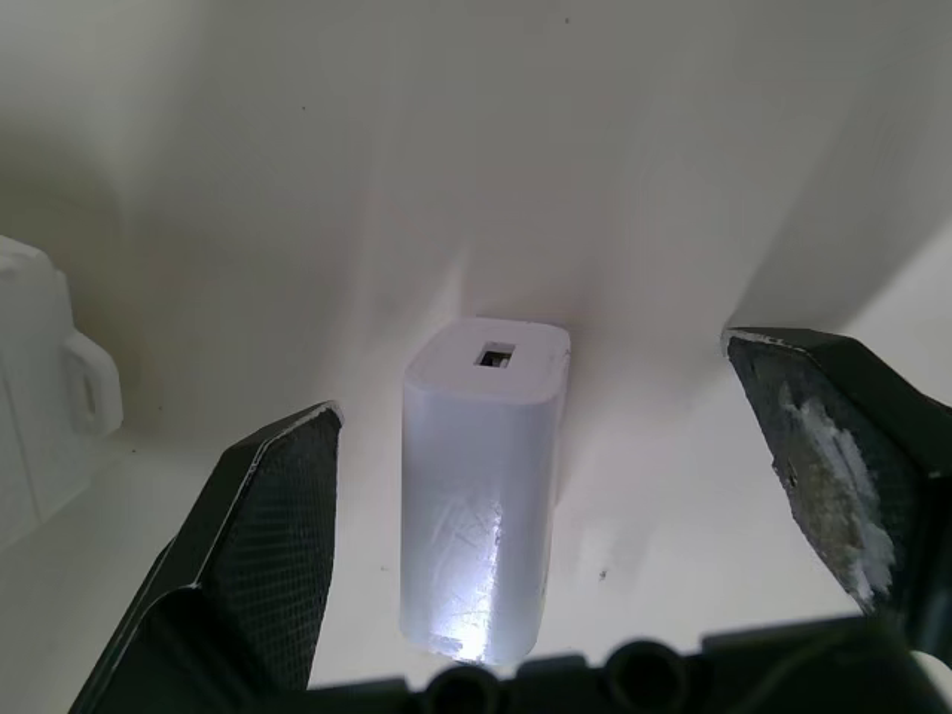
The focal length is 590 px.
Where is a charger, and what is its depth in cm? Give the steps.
Position in the image: (484, 507)
Endpoints: (402, 483), (553, 499)
Size in the image = √((553 - 402)² + (499 - 483)²) = 152 px
Actual size ≈ 2.4 cm
Distance = focal length · actual size / size in the image = 590 · 2.4 / 152 = 9.3 cm
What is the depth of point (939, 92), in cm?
8.5
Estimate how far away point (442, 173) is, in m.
0.104
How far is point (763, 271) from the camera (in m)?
0.099
